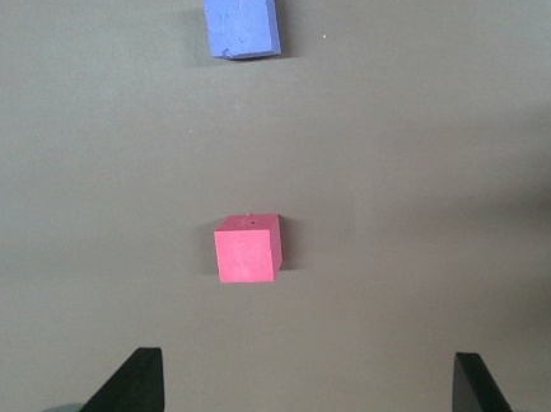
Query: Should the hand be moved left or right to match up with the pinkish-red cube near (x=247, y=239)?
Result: Left.
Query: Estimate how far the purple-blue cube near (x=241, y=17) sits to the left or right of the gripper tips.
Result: Left 86 mm.
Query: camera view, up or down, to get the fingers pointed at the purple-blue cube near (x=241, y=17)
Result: Up.
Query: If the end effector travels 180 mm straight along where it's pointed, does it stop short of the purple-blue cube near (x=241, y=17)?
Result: Yes.
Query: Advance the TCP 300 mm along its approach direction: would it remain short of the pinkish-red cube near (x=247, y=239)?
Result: Yes.
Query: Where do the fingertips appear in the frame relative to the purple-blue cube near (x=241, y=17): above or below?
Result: Below.
